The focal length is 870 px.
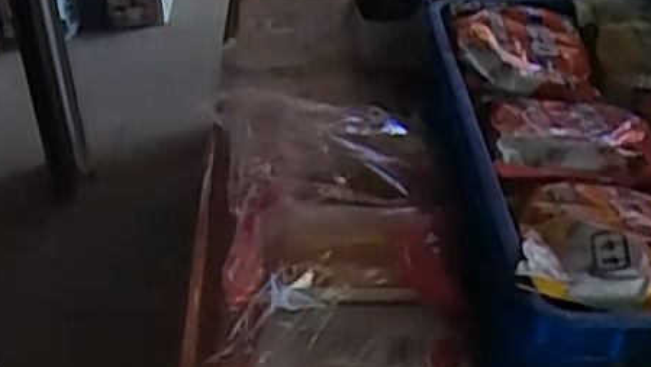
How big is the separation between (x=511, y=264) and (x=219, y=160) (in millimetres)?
423

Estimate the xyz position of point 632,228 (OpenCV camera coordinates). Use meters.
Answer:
(0.223, 0.033, 0.645)

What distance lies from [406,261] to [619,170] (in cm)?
19.0

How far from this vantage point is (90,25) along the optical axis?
1.859 metres

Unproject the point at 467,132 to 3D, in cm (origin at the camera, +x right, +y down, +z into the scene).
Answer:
(11.7, -4.2, 72.3)

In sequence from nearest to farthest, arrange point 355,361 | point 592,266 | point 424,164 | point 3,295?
point 592,266, point 355,361, point 424,164, point 3,295

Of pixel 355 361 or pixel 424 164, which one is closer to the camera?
pixel 355 361

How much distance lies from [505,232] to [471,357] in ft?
0.357

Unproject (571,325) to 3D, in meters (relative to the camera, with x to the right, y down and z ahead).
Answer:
(0.162, 0.093, 0.581)

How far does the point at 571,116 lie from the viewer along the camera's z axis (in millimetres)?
785

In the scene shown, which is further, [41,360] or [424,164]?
[41,360]

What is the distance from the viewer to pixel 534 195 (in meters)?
0.706

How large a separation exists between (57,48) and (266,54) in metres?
0.947

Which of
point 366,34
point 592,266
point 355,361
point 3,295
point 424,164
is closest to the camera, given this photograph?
point 592,266

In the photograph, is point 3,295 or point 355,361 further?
point 3,295

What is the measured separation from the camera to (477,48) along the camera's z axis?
85.7 centimetres

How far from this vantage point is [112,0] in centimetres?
171.0

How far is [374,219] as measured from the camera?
74.7cm

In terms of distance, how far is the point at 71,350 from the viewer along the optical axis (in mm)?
1228

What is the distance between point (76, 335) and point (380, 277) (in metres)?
0.671

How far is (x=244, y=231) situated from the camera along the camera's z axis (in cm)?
74.7

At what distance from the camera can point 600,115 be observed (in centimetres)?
79.1

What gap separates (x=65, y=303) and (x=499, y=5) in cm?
70.6
